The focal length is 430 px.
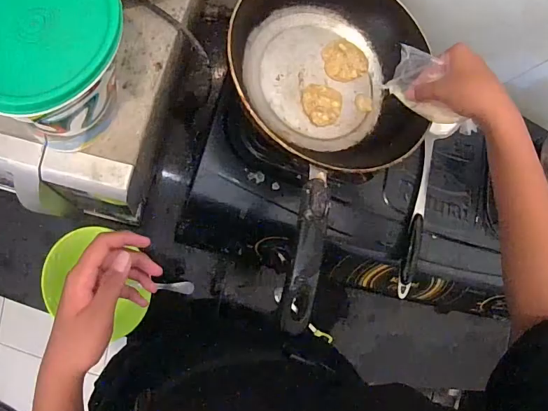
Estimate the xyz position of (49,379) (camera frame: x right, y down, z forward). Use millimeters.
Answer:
(-213, 163, 343)

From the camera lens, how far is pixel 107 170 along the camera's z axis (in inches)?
14.37

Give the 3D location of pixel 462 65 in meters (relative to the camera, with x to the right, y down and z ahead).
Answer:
(0.205, -0.154, 0.424)

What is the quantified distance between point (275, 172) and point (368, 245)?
0.593 feet

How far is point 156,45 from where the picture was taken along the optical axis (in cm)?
39.2

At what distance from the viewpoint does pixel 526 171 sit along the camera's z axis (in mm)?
367

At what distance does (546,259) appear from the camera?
35.4cm

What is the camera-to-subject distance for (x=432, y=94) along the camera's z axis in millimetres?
462

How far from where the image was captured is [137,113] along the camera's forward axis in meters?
0.38

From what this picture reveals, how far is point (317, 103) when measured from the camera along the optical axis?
1.829 ft

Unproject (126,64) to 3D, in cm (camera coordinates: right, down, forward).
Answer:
(-14.3, -13.4, 38.2)

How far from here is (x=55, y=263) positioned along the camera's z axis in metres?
0.53

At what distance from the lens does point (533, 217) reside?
0.36m
